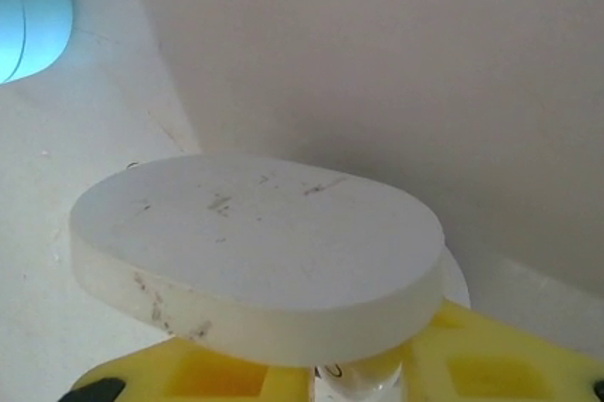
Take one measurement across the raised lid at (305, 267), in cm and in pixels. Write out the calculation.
Physical size ~ 5.4 cm
Edges: (69, 221), (442, 295)
Size in pixels = sqrt((442 - 69)**2 + (295 - 221)**2) = 380 px
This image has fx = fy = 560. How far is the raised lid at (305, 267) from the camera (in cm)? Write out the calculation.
Depth = focal length * physical size / size in pixels = 560 * 5.4 / 380 = 8.0 cm
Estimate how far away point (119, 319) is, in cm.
16.8
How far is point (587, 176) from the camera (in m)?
0.09
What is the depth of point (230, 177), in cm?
9.8
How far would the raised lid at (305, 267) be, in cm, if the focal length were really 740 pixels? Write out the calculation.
Depth = focal length * physical size / size in pixels = 740 * 5.4 / 380 = 10.5 cm
